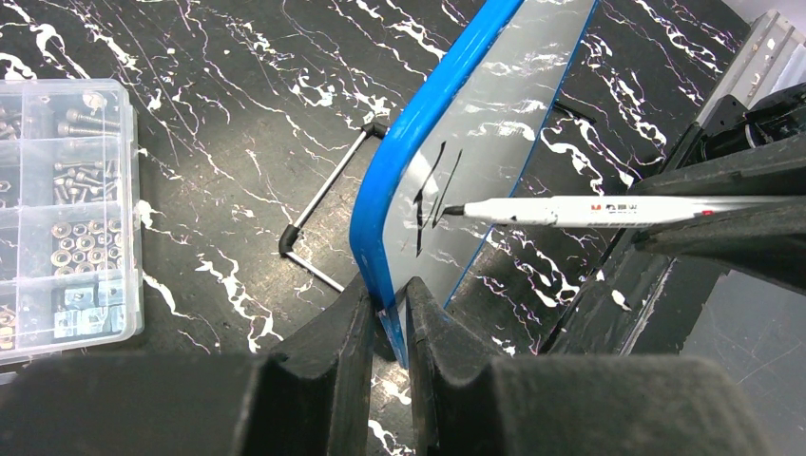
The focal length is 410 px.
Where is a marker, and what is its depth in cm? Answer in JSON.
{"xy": [558, 211], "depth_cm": 13.0}
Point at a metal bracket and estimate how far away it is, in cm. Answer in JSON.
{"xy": [374, 130], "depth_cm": 40.3}
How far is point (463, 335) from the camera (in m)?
0.089
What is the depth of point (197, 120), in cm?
36.8
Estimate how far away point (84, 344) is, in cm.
28.1
